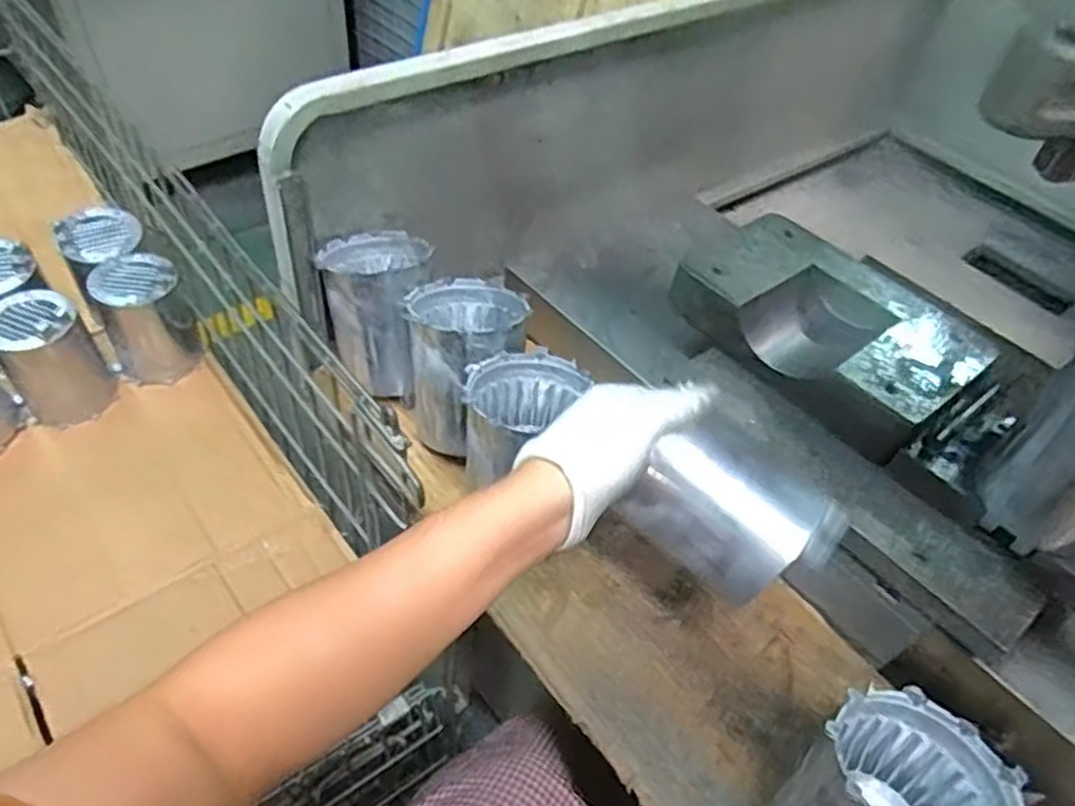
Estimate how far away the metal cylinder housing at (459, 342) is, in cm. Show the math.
Opposite edges: (461, 277), (461, 459)
Actual size ≈ 14.8 cm
Size in pixels = 459 - 277 = 182 px
Focal length ≈ 730 px
Distance from the camera = focal length * actual size / size in pixels = 730 * 14.8 / 182 = 59.4 cm
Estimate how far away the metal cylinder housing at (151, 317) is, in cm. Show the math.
Opposite edges: (117, 256), (176, 381)
Actual size ≈ 15.5 cm
Size in pixels = sqrt((176 - 117)^2 + (381 - 256)^2) = 138 px
Distance from the camera = focal length * actual size / size in pixels = 730 * 15.5 / 138 = 82.0 cm
